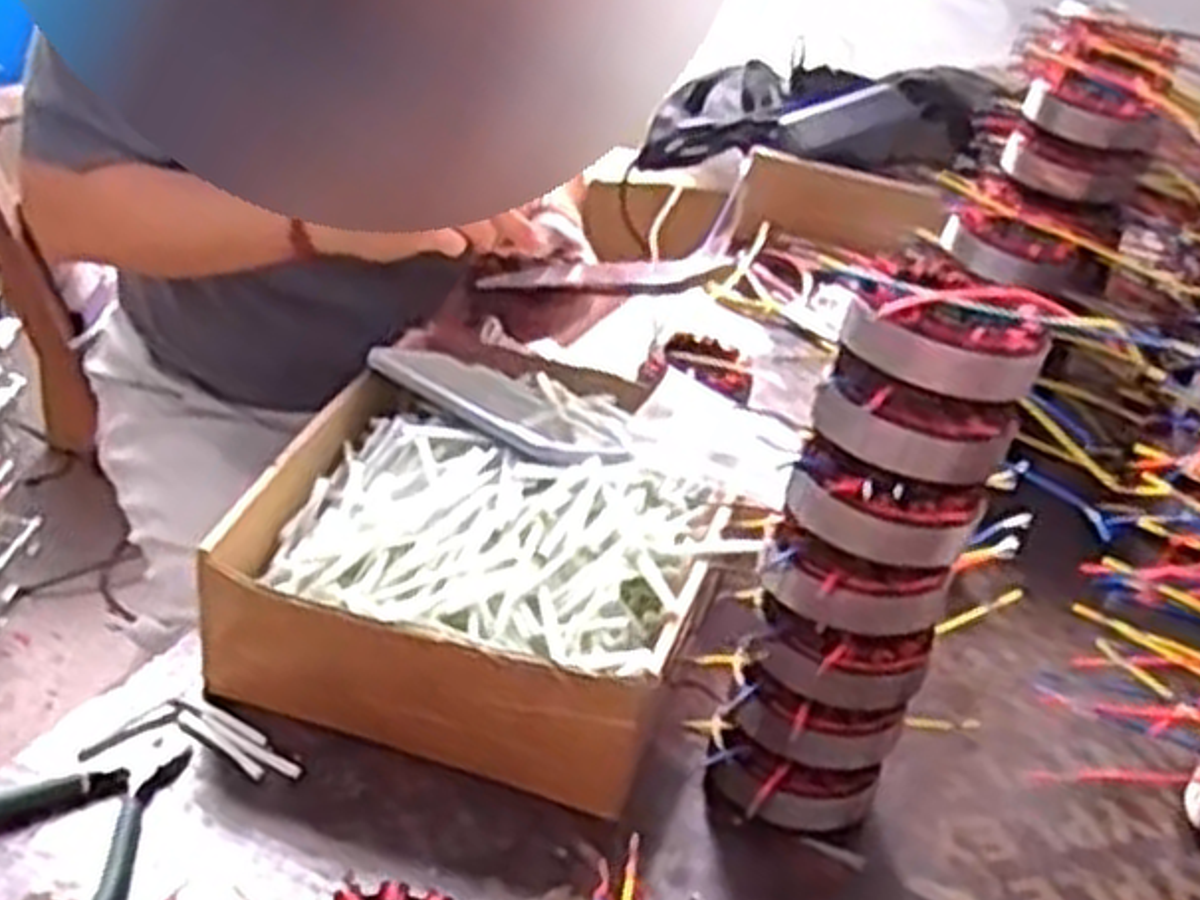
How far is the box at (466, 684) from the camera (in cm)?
82.2
